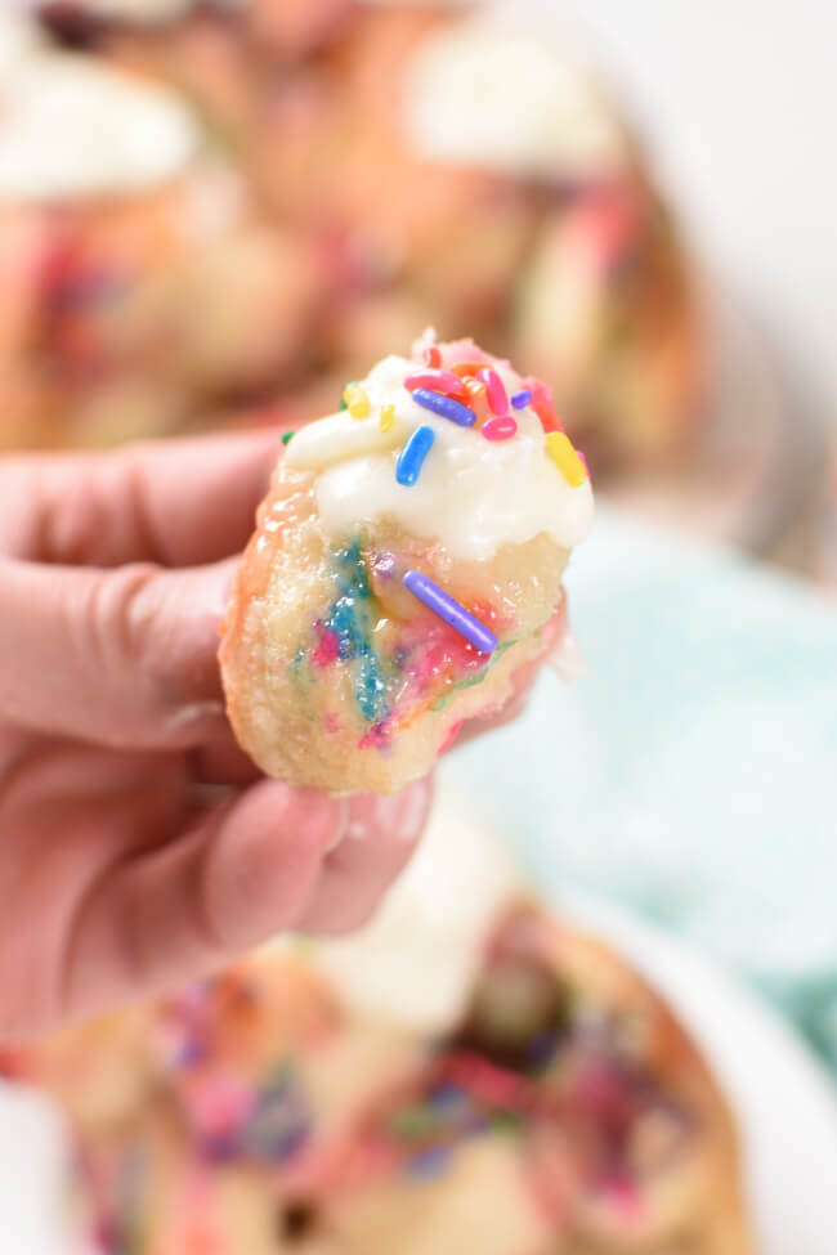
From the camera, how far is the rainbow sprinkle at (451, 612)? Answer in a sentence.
The image puts the rainbow sprinkle at (451, 612) at a depth of 17 centimeters.

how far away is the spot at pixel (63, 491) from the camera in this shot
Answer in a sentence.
The range from the camera to the spot at pixel (63, 491) is 24 centimeters.

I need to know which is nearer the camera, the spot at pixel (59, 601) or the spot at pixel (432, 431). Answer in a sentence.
Of the spot at pixel (59, 601) and the spot at pixel (432, 431), the lower depth value goes to the spot at pixel (432, 431).

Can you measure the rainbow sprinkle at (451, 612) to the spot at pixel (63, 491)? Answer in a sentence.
distance from the rainbow sprinkle at (451, 612) to the spot at pixel (63, 491) is roughly 9 centimeters

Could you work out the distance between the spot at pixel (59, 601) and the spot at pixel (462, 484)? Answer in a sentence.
A straight line from the spot at pixel (59, 601) to the spot at pixel (462, 484) would be 5 centimeters long.

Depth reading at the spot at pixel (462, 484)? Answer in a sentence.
The spot at pixel (462, 484) is at a depth of 17 centimeters.

